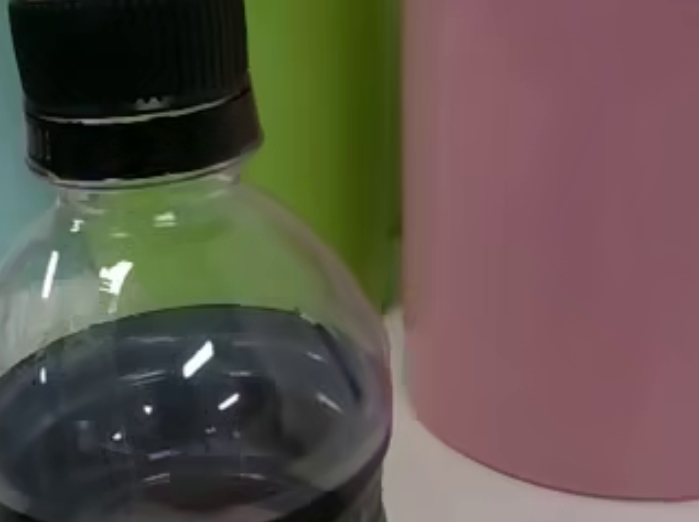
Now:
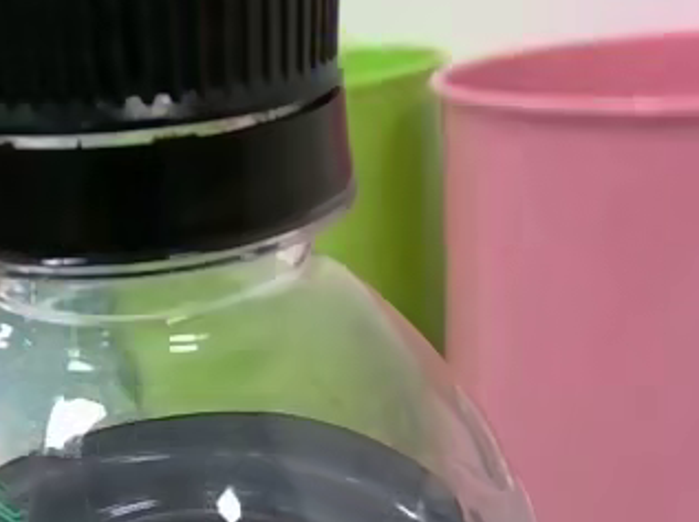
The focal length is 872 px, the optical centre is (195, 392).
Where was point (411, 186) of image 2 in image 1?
out of view
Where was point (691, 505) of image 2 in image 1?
[669, 223]
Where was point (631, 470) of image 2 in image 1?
[603, 182]
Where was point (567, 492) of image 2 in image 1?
[530, 220]
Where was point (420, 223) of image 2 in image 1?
out of view
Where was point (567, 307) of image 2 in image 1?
out of view
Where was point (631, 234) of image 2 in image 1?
out of view
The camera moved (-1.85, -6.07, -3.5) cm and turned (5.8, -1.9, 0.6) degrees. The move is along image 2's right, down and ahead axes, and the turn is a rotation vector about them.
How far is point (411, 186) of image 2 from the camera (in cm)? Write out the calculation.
Same point in image 1: out of view, so can't triangulate
Estimated depth ≈ 35.6 cm
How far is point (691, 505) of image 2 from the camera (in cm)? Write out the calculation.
Same point in image 1: (669, 223)
Lens distortion: small
With the camera's turn undone = (669, 223) rotated by (-5.8, 1.9, -0.6) degrees = (698, 306)
Shift in y = 306 − 505 = -199 px
Pixels from centre = 306 − 392 = -86 px
Depth = (focal length × move down − pixels from centre × move ahead) / shift = (872 × (-6.07) − (-86) × (-3.5)) / (-199) = (-5293.04 − 301) / (-199) = -5594.04 / (-199) = 28.1 cm
